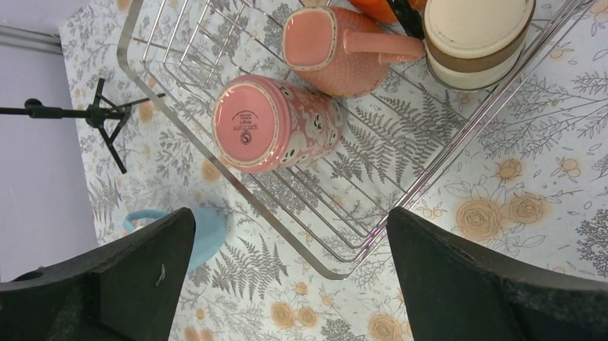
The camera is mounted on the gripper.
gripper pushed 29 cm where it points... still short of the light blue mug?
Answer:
no
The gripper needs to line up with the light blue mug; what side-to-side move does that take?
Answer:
left by 12.0 cm
